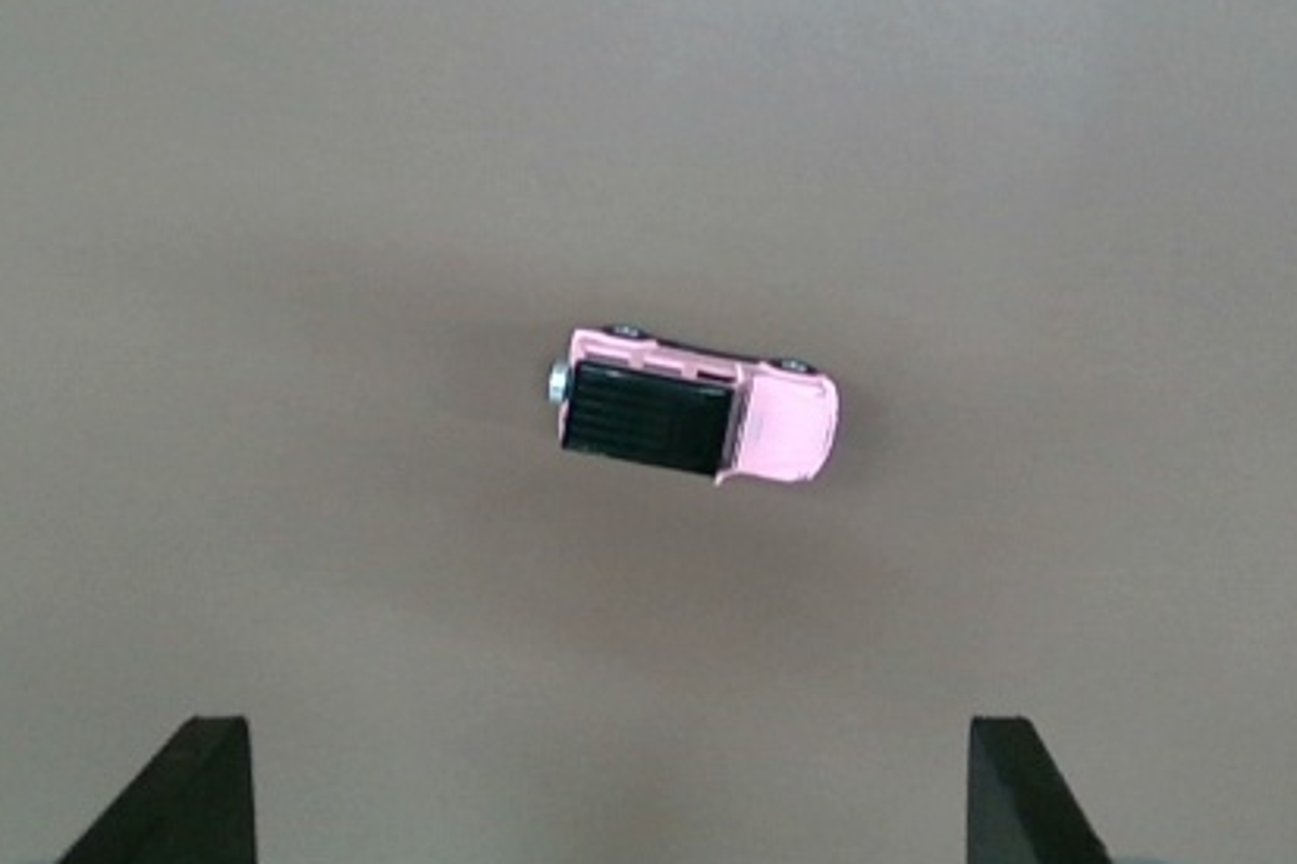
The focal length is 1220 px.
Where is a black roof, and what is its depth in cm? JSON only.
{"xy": [629, 416], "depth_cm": 53.4}
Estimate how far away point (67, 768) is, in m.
0.633
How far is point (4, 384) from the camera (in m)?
0.593
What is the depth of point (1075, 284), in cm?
56.2
